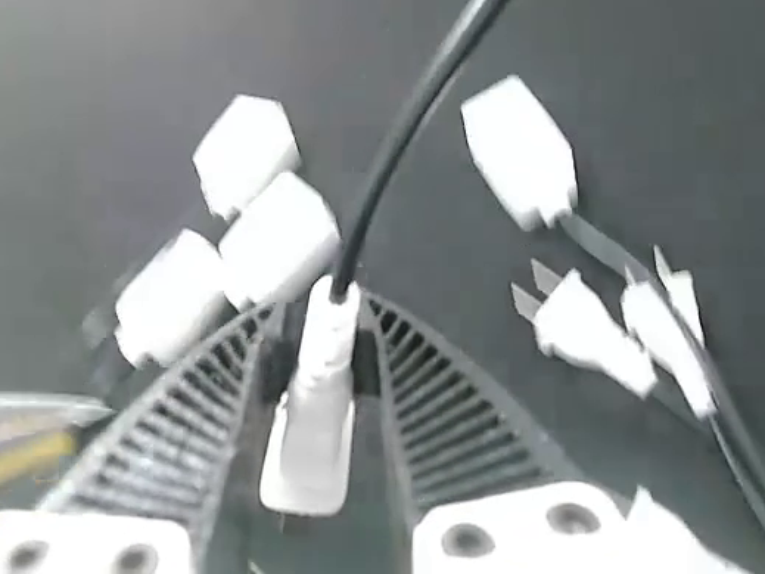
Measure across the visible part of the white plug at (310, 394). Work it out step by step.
Real span: about 1.3 cm
Opposite edges: (284, 391), (354, 400)
Apparent span = sqrt((354 - 284)^2 + (400 - 391)^2) = 71 px
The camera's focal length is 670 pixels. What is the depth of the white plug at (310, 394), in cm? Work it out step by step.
Depth = focal length * real span / apparent span = 670 * 1.3 / 71 = 12.3 cm
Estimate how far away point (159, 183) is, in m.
0.363
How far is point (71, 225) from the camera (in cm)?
36.9
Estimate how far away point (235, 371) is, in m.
0.106
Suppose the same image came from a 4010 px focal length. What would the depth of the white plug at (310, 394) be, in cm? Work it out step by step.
Depth = focal length * real span / apparent span = 4010 * 1.3 / 71 = 73.4 cm
